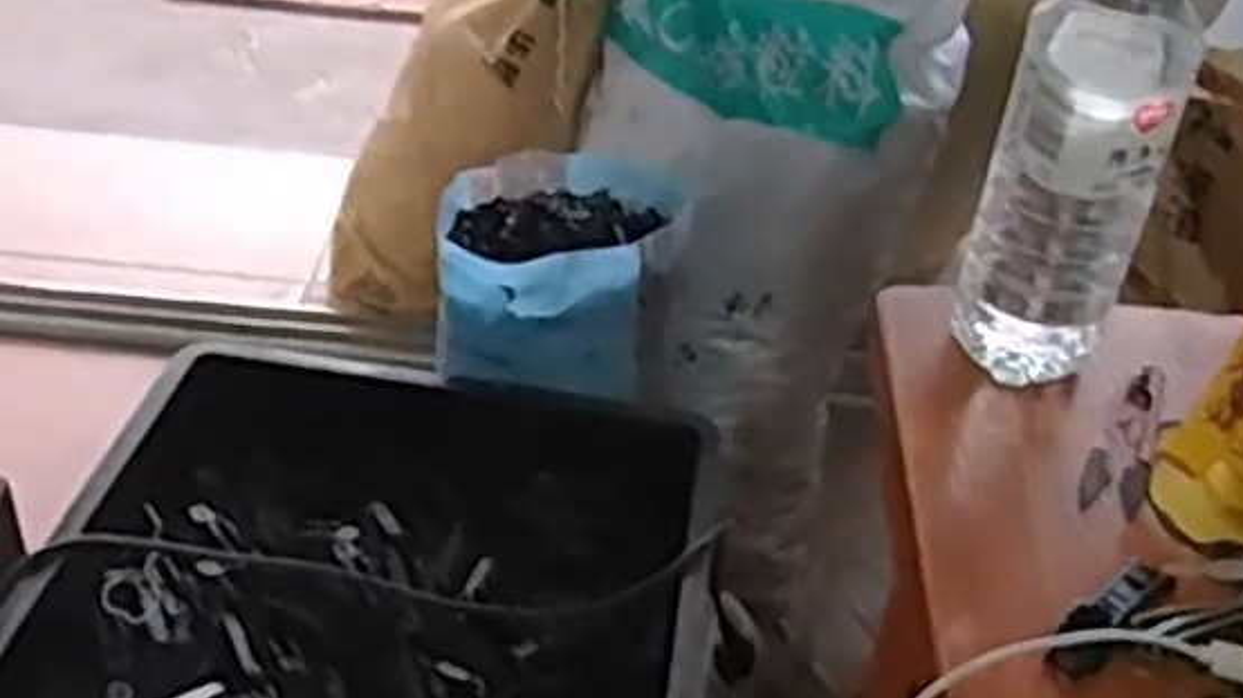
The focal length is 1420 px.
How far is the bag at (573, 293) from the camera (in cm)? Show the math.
Edges: (559, 155), (559, 393)
Actual size ≈ 18.9 cm
Size in pixels = 393 - 155 = 238 px
Distance from the camera = focal length * actual size / size in pixels = 1420 * 18.9 / 238 = 112.8 cm
